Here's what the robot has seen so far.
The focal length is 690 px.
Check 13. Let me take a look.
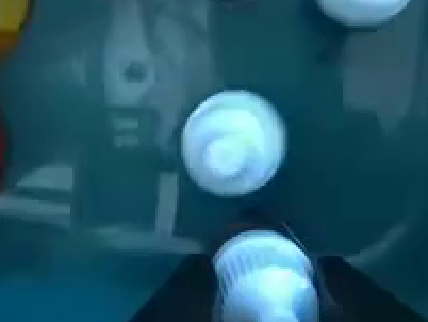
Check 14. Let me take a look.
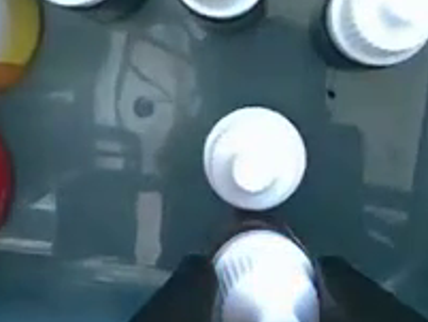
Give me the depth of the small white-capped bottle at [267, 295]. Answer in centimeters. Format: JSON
{"value_cm": 9.8}
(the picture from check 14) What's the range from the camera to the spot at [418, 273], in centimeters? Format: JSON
{"value_cm": 15.0}
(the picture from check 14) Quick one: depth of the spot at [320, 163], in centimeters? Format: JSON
{"value_cm": 15.1}
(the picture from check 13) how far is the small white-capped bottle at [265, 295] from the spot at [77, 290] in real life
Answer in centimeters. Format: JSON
{"value_cm": 5.8}
